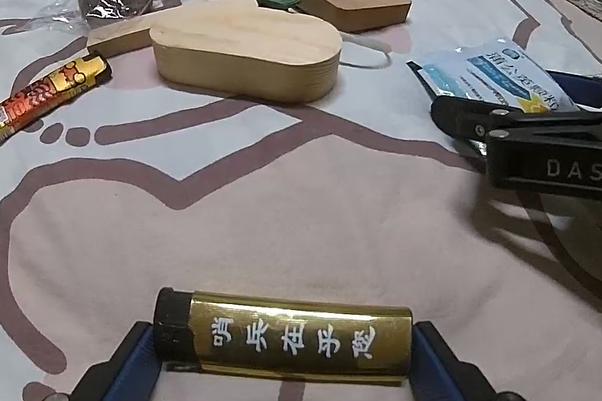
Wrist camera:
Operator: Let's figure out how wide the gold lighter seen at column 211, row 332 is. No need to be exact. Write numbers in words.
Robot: Twenty-three millimetres.
